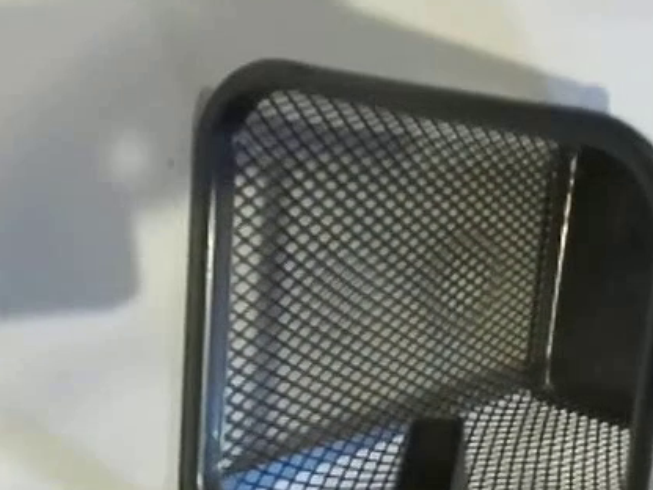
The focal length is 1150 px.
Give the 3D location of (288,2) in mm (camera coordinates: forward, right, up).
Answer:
(230, -6, 46)

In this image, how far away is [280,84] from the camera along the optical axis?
0.757ft

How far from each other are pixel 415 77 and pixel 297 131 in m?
0.032

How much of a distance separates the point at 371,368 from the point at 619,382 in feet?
0.223

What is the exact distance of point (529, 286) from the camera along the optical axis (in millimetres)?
291

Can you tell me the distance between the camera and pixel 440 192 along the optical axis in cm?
26.4

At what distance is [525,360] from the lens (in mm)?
295

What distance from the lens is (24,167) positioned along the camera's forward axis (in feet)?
0.677

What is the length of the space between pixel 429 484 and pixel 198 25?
0.114 m

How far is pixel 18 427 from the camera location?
0.710 ft

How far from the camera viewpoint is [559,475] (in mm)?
292

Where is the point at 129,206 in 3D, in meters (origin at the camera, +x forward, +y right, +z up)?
(0.220, -0.034, 0.007)

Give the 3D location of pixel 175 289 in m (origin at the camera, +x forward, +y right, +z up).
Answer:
(0.229, -0.028, -0.009)

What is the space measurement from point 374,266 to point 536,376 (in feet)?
0.222

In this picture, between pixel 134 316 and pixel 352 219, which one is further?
pixel 352 219

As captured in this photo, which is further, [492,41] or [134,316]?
[492,41]

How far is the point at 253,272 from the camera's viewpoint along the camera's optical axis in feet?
0.782

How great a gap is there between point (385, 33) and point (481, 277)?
6.6 cm

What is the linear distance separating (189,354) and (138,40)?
0.061 metres

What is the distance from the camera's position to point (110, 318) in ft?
0.728
